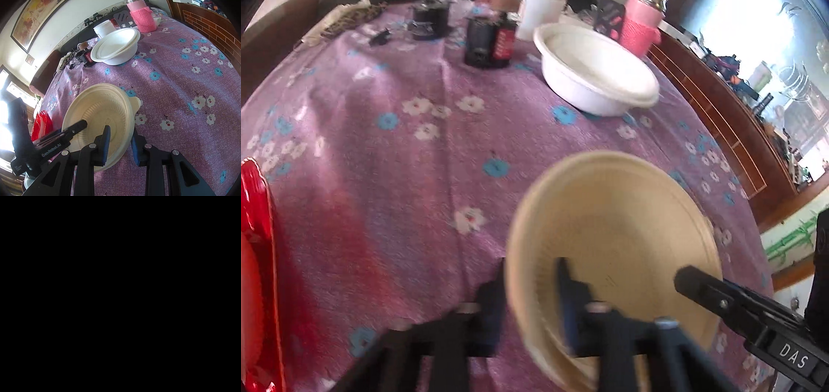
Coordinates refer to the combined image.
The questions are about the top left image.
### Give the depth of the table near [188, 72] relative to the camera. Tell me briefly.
Somewhere near 0.138 m.

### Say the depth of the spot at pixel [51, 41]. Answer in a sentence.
The camera is 1.204 m from the spot at pixel [51, 41].

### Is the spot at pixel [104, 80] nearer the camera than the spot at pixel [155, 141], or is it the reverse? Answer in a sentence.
The spot at pixel [155, 141] is in front.

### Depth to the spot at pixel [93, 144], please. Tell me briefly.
About 0.078 m from the camera.

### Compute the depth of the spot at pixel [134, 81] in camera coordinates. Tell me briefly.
0.187 m from the camera.

